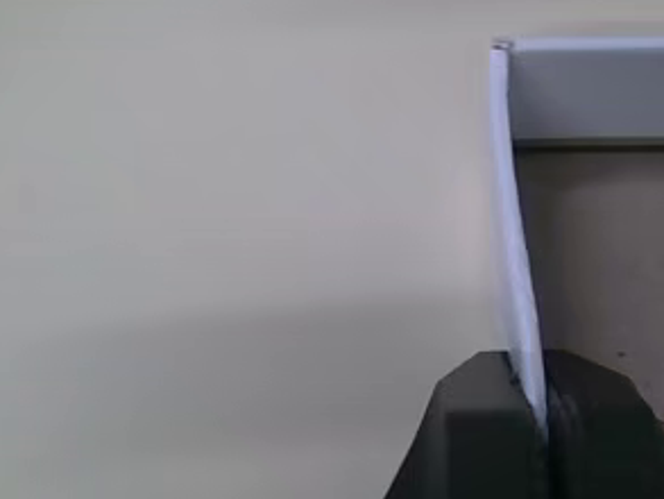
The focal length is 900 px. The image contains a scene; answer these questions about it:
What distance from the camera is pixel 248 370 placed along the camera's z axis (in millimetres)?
107

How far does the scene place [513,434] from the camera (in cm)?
7.1

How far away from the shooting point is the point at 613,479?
0.215 ft

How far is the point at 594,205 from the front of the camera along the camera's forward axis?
0.108m

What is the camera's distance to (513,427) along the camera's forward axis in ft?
0.238

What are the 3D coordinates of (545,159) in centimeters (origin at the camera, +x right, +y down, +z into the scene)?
(2.7, -1.1, 11.3)

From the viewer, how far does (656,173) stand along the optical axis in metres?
0.108

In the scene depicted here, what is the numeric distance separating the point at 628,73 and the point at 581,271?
0.024m

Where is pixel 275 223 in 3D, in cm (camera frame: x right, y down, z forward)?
(-0.7, -0.3, 11.4)

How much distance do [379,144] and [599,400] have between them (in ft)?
0.171

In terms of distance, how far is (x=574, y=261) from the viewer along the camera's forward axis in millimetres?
107

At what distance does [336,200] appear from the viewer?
115 mm

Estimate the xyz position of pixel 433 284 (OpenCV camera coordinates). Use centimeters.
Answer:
(1.3, 0.4, 10.9)

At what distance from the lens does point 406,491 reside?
0.226ft
